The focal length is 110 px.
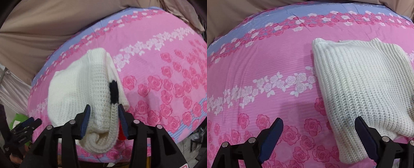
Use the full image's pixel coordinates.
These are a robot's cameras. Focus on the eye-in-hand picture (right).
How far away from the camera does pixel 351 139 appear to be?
13.2 centimetres

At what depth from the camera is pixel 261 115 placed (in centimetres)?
21.4

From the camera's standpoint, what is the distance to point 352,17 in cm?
36.3

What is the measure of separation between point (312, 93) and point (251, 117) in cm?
15.3

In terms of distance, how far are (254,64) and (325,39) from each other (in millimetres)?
226

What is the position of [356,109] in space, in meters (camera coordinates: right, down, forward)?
(0.067, 0.038, 0.143)

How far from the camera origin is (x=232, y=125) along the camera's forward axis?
0.661 ft

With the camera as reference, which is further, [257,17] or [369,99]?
[257,17]

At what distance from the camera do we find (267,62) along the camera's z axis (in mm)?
281

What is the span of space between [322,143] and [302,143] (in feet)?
0.126

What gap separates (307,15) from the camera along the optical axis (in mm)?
389

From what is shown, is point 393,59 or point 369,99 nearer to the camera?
point 369,99

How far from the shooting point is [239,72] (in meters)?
0.274

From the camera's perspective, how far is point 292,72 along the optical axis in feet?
0.844

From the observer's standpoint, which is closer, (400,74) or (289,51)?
(400,74)

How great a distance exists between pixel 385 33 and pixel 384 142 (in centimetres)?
42.2

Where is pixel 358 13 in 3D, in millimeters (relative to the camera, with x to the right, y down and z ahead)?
(217, -338, 381)
